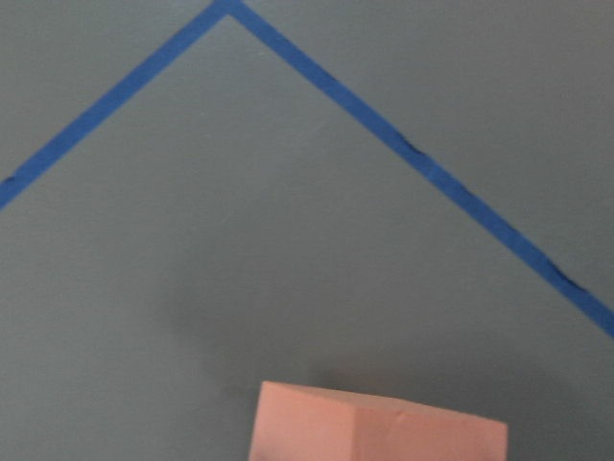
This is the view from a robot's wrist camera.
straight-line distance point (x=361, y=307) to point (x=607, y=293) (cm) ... 11.9
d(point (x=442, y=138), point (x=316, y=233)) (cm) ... 8.0
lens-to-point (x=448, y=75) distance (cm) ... 22.9
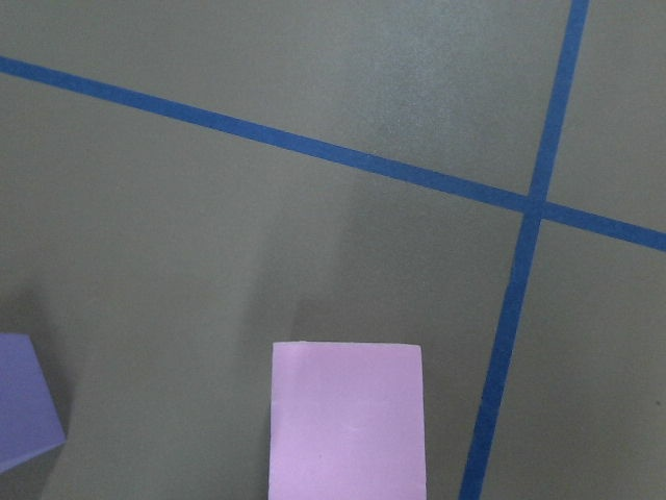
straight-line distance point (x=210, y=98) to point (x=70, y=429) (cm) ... 19.6
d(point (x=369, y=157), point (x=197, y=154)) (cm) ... 9.9
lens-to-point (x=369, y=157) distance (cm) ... 27.4
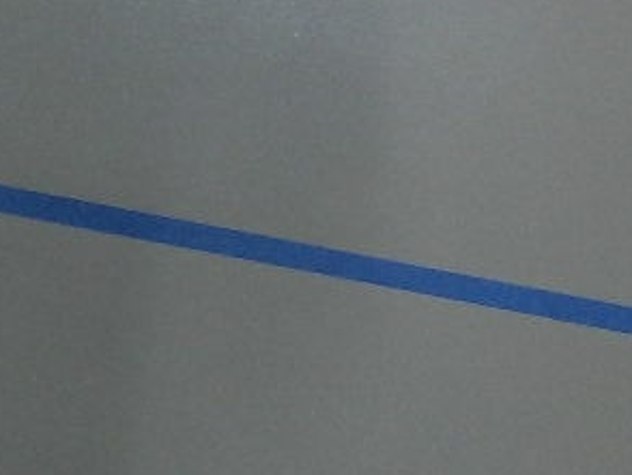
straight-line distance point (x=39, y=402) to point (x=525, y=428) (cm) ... 16.4
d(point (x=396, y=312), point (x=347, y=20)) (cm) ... 10.4
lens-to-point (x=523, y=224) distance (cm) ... 35.7
